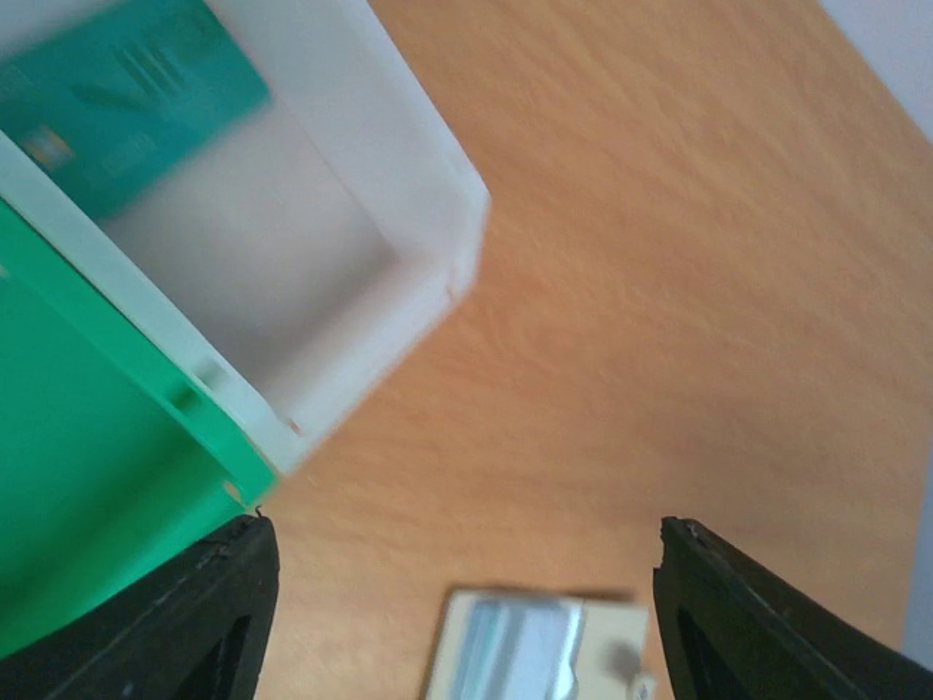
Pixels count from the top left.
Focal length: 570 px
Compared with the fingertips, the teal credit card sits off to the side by 13.1 cm to the left.
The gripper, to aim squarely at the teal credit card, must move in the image up.
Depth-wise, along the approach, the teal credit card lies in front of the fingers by 14.9 cm.
